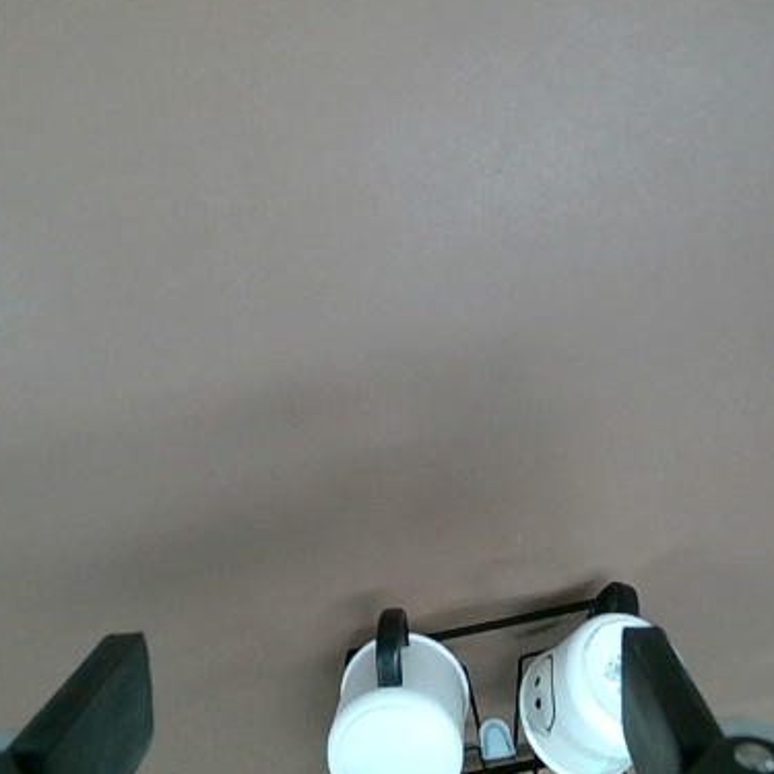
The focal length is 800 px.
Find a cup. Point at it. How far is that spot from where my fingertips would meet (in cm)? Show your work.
Where the fingertips would meet: at (388, 642), depth ≈ 16.4 cm
Cup: at (397, 731), depth ≈ 47.9 cm
Ahead = object depth − fingertip depth = 47.9 − 16.4 = 31.5 cm
Right of the fingertips ≈ -1.5 cm
Down from the fingertips ≈ 16.9 cm
Distance = √(ahead² + right² + down²) = √(31.5² + (-1.5)² + 16.9²) = 35.8 cm
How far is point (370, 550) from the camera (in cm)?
60.8
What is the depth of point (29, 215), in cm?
57.5
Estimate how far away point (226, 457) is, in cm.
59.9
